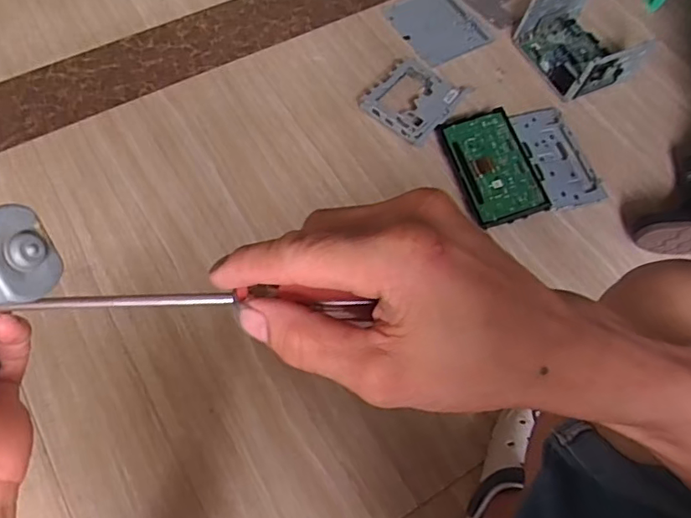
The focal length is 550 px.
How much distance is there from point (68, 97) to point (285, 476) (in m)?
0.717

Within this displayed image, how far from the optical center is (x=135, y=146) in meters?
0.900

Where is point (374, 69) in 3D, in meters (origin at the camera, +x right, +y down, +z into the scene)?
(0.052, -0.343, 0.998)

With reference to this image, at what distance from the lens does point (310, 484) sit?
712 millimetres

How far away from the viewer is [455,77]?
997 millimetres

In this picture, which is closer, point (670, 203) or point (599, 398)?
point (599, 398)

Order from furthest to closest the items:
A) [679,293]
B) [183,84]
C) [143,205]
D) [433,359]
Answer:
[183,84], [143,205], [679,293], [433,359]

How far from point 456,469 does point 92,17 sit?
38.97 inches

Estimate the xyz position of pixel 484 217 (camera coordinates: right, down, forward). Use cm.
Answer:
(21.4, -6.5, 86.7)

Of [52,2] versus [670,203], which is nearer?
[670,203]

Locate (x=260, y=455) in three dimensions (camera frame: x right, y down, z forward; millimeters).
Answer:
(-112, 257, 722)

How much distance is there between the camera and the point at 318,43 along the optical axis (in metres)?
1.018

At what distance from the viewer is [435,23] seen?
1.027 metres

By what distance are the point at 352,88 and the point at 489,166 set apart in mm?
281

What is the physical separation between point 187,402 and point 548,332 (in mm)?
619

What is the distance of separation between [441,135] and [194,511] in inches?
26.41

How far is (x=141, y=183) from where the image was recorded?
2.861 feet

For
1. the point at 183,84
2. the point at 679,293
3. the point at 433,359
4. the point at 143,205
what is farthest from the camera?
the point at 183,84

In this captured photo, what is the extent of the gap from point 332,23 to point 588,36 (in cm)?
45.7

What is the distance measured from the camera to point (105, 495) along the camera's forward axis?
0.681 metres

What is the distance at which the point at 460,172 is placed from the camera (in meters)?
0.902

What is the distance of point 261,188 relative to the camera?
888 mm

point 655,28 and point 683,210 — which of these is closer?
point 683,210
